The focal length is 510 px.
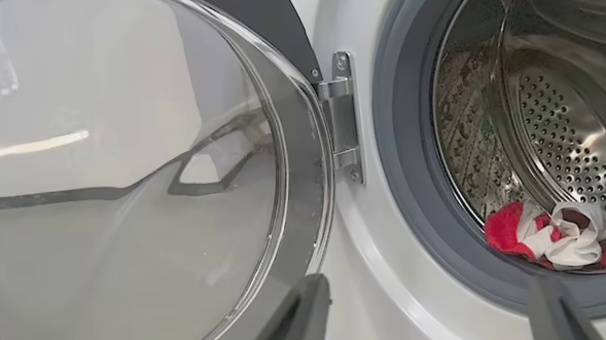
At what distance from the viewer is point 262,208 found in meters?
0.50

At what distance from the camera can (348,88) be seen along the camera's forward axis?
20.88 inches

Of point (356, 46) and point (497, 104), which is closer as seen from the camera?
point (356, 46)

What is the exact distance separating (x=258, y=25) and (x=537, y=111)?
48.8 cm

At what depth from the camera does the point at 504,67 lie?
0.77 meters

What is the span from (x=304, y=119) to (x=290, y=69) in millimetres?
52

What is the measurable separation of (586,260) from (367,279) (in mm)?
244

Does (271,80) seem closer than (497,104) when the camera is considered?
Yes

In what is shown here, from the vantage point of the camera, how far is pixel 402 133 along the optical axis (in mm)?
512

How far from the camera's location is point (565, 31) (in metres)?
0.68

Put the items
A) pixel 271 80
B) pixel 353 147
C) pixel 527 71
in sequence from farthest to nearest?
1. pixel 527 71
2. pixel 353 147
3. pixel 271 80

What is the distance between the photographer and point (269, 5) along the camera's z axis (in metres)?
0.46

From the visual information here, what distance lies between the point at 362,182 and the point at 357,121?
0.07 metres

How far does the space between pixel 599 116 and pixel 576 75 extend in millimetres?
67

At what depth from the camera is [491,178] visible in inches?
28.85

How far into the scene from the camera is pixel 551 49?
702 millimetres

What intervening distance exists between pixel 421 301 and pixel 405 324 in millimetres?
32

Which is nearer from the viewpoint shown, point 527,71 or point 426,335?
point 426,335

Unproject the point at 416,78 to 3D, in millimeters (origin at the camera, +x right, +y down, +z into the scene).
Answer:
(113, -93, 514)

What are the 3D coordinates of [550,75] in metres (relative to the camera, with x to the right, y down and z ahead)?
(0.362, -0.145, 0.715)

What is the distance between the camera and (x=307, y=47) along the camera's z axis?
1.649 feet

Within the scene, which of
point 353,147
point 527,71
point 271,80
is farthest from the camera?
point 527,71

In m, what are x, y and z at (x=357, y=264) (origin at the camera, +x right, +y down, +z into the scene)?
(0.061, 0.108, 0.581)
